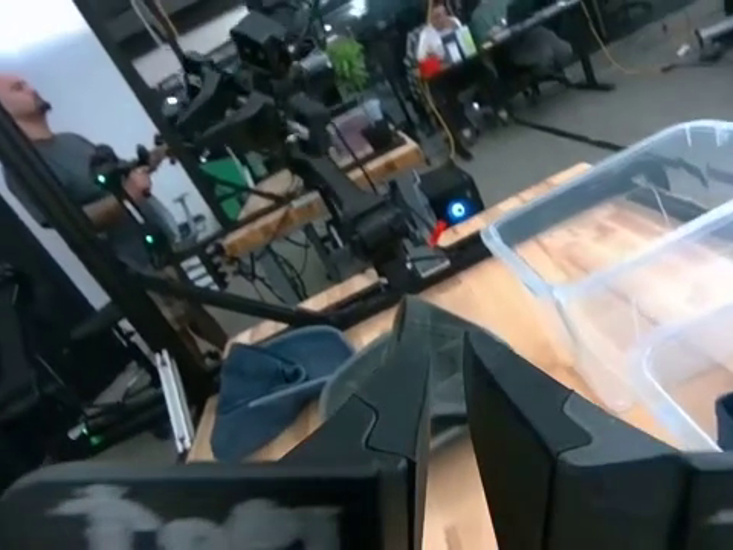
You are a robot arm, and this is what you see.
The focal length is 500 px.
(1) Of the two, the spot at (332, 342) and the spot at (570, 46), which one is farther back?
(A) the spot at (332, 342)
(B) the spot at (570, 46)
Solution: B
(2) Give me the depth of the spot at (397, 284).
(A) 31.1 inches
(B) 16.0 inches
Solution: A
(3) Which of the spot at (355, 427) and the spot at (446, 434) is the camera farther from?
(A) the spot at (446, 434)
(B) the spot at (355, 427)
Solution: A
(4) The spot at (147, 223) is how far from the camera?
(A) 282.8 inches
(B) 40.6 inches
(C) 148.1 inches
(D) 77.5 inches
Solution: D
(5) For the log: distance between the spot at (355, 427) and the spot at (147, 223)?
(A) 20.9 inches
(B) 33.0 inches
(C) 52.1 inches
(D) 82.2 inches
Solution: D
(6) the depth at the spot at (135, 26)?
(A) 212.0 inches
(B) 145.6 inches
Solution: B
